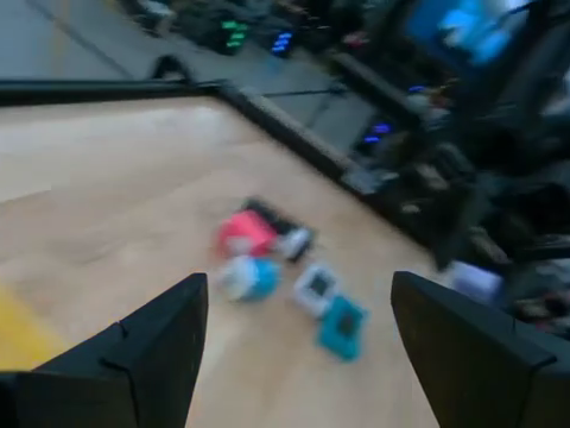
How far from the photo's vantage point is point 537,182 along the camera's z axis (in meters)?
0.331

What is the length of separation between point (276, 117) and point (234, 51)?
15.053 ft

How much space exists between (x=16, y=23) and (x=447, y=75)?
8.725 feet

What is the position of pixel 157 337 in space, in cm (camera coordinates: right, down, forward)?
(-2.3, 2.2, 6.8)

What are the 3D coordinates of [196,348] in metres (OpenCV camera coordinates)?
(-0.021, 0.032, 0.091)

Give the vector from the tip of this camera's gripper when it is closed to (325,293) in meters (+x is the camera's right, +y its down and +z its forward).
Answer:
(0.034, 0.054, 0.253)

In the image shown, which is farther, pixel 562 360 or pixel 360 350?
pixel 360 350

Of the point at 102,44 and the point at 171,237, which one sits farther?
the point at 102,44

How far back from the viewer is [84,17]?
3.115 m

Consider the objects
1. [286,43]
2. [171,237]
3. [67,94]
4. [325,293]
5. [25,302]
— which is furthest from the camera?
[286,43]

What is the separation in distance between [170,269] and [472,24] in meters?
1.027

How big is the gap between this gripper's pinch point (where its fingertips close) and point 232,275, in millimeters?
207

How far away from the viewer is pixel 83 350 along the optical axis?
0.204 feet

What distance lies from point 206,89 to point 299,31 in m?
5.377

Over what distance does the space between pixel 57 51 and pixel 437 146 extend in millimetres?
2732

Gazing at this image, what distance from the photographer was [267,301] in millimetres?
333

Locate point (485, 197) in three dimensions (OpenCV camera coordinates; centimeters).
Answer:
(16.3, -1.3, 32.2)

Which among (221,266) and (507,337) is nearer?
(507,337)

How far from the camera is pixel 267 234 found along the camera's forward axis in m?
0.354

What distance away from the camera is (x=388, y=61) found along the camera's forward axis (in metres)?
1.080

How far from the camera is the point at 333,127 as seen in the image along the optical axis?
3.978 meters

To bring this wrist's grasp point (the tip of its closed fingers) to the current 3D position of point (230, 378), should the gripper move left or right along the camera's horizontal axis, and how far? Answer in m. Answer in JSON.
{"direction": "left", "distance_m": 0.040}

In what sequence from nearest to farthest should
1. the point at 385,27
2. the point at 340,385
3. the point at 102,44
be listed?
1. the point at 340,385
2. the point at 385,27
3. the point at 102,44

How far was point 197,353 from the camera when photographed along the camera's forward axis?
0.092m

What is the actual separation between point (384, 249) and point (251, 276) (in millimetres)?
301

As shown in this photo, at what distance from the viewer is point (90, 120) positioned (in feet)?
1.331

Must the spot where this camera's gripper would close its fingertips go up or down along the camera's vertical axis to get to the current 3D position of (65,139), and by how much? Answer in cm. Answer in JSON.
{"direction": "up", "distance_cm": 9.2}
